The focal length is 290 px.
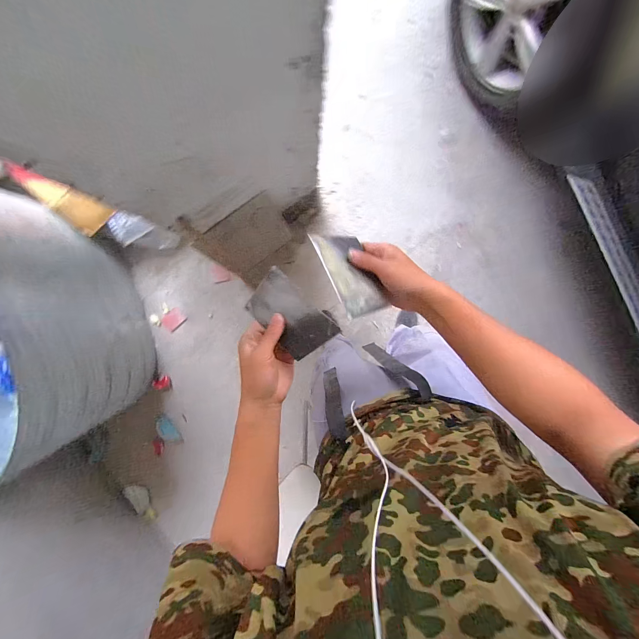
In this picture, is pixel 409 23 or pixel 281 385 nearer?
pixel 281 385

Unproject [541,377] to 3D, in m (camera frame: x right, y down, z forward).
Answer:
(0.253, 0.066, 0.332)

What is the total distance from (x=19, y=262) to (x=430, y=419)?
1140 millimetres

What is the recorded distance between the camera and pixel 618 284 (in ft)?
3.68

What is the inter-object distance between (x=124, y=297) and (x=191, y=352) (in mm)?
364

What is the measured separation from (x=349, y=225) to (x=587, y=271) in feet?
3.26

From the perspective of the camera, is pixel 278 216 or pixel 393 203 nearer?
pixel 278 216

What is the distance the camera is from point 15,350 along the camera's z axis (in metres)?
0.72

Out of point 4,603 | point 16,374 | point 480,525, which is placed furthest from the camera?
point 4,603

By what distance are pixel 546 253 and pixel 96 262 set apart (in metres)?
1.87

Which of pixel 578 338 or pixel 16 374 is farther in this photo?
pixel 578 338

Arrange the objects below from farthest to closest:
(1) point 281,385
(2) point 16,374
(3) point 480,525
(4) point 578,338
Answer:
(4) point 578,338 > (2) point 16,374 > (1) point 281,385 > (3) point 480,525

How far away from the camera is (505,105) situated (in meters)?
1.09

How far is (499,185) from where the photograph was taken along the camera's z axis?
125.2 cm

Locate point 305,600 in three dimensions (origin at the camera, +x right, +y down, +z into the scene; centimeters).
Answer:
(-1.0, 20.6, 21.3)

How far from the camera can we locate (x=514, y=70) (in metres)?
1.03

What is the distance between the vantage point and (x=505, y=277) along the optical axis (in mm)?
1444

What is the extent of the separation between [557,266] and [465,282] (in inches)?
14.57

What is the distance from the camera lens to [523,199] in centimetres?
121.7

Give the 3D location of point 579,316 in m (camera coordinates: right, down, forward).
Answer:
(1.180, -0.013, 1.321)

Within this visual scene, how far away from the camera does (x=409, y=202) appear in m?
1.33

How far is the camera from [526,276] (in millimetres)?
1388

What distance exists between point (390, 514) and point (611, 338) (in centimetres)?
155.8
